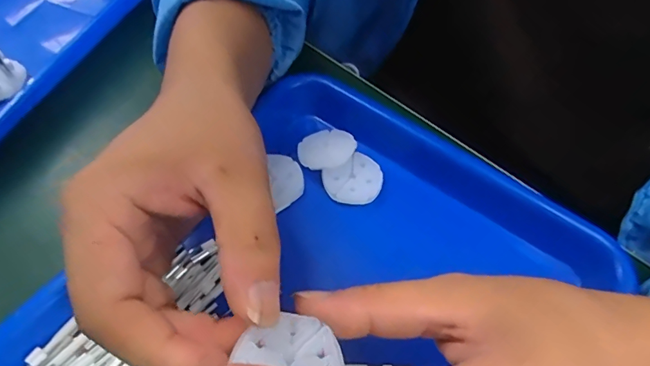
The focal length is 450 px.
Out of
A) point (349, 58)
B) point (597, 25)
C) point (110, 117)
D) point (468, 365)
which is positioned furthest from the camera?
point (349, 58)

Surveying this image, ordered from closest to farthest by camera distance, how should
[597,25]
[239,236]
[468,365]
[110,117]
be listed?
[468,365] < [239,236] < [597,25] < [110,117]

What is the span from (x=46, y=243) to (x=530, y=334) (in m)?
0.282

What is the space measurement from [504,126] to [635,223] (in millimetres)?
108

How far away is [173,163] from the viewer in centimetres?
17.2

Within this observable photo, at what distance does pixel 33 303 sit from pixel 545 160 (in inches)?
12.97

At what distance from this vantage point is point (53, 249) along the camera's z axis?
0.287 m

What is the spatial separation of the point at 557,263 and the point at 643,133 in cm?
9.0

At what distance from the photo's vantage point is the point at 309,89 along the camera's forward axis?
32.1 centimetres

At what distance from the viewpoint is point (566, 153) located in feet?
1.022

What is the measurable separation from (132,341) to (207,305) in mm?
105

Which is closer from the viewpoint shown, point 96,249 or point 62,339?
point 96,249

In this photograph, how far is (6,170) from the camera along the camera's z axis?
301 millimetres

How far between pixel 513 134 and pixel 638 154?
0.280 ft

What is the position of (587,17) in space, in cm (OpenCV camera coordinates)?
(15.1, -9.5, 26.1)

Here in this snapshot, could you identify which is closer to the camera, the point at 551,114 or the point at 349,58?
the point at 551,114

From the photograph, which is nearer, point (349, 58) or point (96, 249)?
point (96, 249)

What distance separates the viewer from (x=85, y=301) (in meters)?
0.146

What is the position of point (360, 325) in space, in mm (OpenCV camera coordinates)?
(13, 52, 165)

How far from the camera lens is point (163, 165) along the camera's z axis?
0.171 m

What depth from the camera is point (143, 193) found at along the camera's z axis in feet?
0.551

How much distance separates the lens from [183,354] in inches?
5.87

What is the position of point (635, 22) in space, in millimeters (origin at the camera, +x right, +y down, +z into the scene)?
(167, -86, 244)
